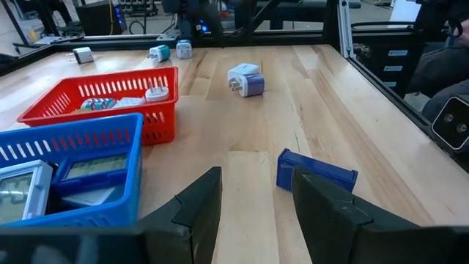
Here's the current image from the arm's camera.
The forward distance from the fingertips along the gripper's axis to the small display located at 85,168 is 0.083 metres.
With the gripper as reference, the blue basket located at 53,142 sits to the left.
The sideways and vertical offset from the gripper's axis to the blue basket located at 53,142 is 0.180 metres left and 0.026 metres down.
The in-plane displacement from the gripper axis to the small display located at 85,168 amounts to 0.141 metres left and 0.041 metres down.
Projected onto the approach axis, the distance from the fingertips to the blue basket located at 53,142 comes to 0.104 metres.
